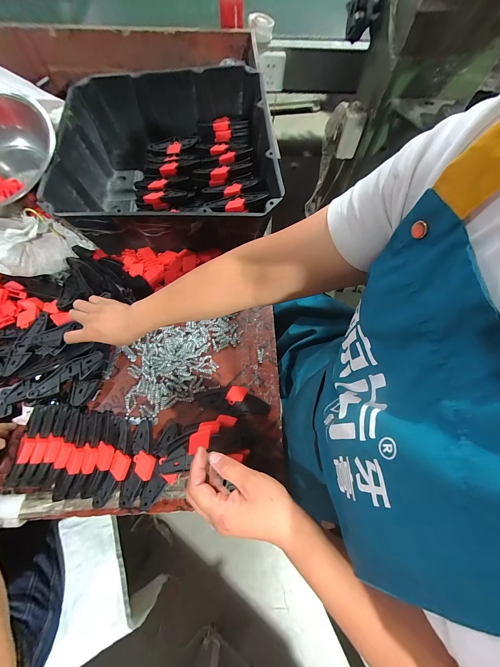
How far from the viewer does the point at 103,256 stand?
0.571 metres

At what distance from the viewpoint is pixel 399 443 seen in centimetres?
16.2

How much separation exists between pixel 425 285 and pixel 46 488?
0.576 m

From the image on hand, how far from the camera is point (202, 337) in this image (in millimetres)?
498

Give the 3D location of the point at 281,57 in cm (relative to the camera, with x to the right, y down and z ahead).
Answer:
(9.6, -83.4, 75.6)

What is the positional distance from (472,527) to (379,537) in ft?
0.217

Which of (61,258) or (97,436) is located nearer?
(97,436)

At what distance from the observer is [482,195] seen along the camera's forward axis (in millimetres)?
153

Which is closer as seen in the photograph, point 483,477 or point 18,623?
point 483,477

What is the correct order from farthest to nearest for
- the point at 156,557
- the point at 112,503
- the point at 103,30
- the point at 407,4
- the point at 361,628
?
the point at 156,557 > the point at 103,30 > the point at 407,4 > the point at 112,503 > the point at 361,628

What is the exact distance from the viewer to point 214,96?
0.631 m

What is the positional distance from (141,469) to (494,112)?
538 millimetres

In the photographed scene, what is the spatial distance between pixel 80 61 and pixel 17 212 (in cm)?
69.3

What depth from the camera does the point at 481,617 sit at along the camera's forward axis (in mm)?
115

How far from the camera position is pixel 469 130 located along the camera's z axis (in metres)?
0.163

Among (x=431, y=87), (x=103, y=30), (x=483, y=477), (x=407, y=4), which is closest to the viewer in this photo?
(x=483, y=477)

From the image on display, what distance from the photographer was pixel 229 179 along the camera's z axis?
1.736ft

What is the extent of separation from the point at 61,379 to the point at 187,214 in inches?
14.29

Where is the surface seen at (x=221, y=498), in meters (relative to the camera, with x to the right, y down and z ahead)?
(-0.029, 0.167, 0.252)

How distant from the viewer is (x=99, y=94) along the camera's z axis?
0.634 metres

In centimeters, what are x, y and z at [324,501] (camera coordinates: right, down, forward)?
(9.5, 21.4, 31.8)

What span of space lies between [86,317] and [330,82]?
1023 millimetres

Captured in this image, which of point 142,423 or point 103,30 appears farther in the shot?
point 103,30
